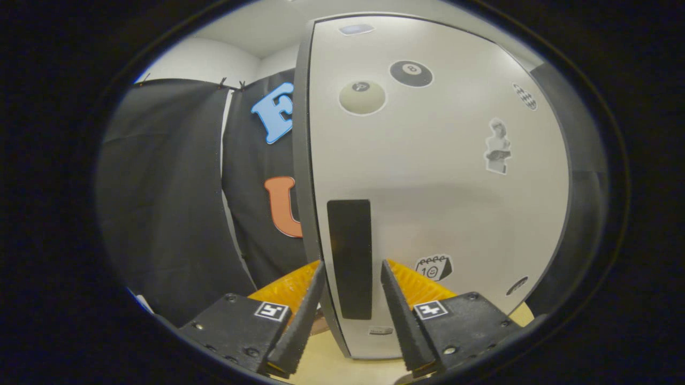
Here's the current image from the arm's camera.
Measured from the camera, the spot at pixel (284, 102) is seventy-three centimetres away.
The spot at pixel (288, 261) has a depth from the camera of seventy-two centimetres.
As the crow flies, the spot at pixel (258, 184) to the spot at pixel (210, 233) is forty centimetres.
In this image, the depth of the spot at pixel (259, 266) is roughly seventy-seven centimetres.
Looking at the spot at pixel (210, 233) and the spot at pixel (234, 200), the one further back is the spot at pixel (234, 200).
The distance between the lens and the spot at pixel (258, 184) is seventy-four centimetres.
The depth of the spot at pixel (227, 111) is seventy-five centimetres.
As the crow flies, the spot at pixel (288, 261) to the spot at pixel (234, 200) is forty-five centimetres.
